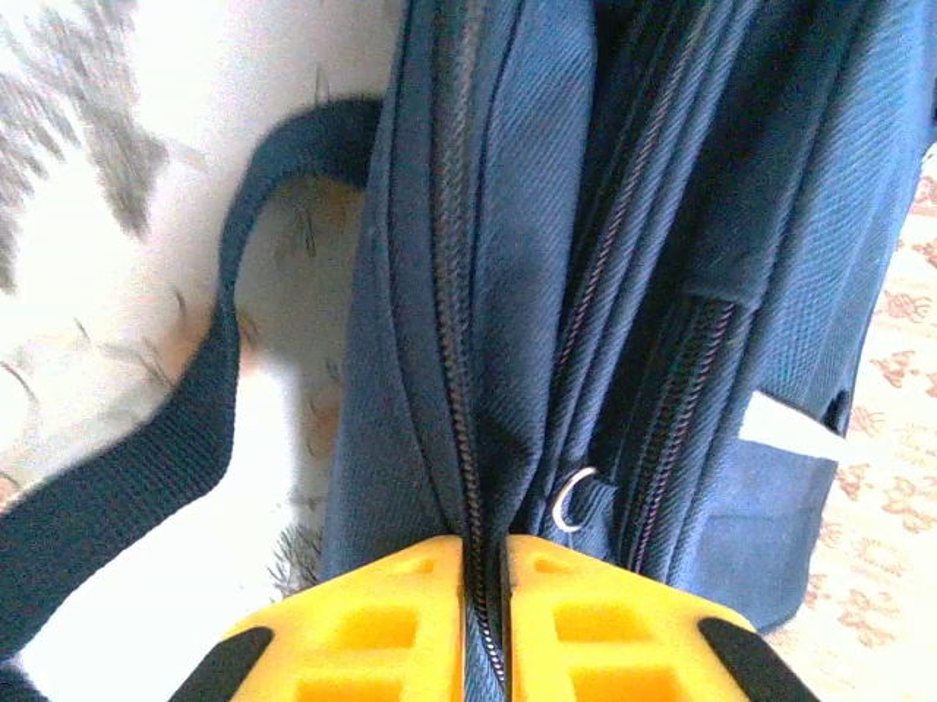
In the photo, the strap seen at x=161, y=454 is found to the left of the gripper.
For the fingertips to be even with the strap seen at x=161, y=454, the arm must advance 17 mm.
